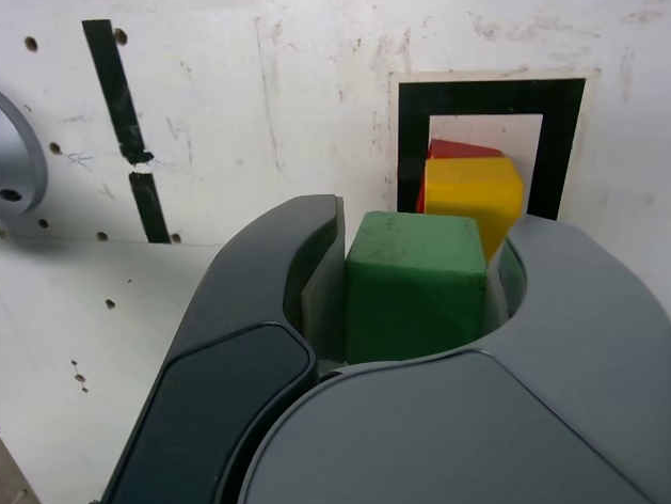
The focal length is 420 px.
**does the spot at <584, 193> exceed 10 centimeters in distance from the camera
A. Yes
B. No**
A

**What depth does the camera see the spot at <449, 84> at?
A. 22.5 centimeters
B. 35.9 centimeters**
A

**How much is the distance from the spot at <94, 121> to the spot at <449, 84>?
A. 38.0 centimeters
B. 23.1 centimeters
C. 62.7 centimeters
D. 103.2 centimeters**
B

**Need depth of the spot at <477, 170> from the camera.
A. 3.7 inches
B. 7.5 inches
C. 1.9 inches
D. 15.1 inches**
B

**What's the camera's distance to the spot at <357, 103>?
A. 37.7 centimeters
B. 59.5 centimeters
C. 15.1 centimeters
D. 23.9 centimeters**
D

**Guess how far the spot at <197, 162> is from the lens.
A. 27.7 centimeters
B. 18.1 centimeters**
A

